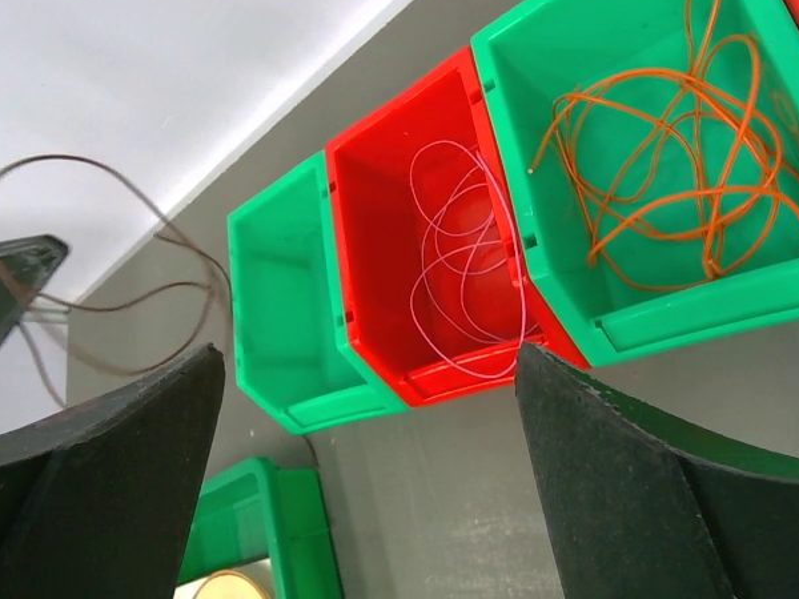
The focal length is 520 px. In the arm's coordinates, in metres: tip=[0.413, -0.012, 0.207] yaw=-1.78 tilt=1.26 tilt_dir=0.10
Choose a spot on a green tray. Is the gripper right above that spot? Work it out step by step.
Green tray: at (300, 372)
Going straight down, the gripper lands at: (610, 389)
Offset right in the image ≈ -0.234 m
Offset up in the image ≈ 0.022 m
Image right, in the arm's axes = (cos(yaw), sin(yaw)) = (cos(-1.78), sin(-1.78)) = (-0.208, -0.978)
Image up, in the arm's axes = (-sin(yaw), cos(yaw)) = (0.978, -0.208)
Move = offset right × image right + offset up × image up = -0.234 × (-0.208, -0.978) + 0.022 × (0.978, -0.208) = (0.070, 0.224) m
Target = tip + move = (0.413, -0.012) + (0.070, 0.224) = (0.483, 0.212) m
Length of the move = √(0.070² + 0.224²) = 0.235 m
Lined up (within 0.02 m)? 0.235 ≥ 0.02, so no
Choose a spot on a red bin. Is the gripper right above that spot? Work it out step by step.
Red bin: at (372, 160)
Going straight down, the gripper lands at: (610, 389)
Offset right in the image ≈ -0.125 m
Offset up in the image ≈ 0.161 m
Image right, in the arm's axes = (cos(yaw), sin(yaw)) = (cos(-1.78), sin(-1.78)) = (-0.208, -0.978)
Image up, in the arm's axes = (-sin(yaw), cos(yaw)) = (0.978, -0.208)
Move = offset right × image right + offset up × image up = -0.125 × (-0.208, -0.978) + 0.161 × (0.978, -0.208) = (0.183, 0.089) m
Target = tip + move = (0.413, -0.012) + (0.183, 0.089) = (0.596, 0.077) m
Length of the move = √(0.183² + 0.089²) = 0.203 m
Lined up (within 0.02 m)? 0.203 ≥ 0.02, so no
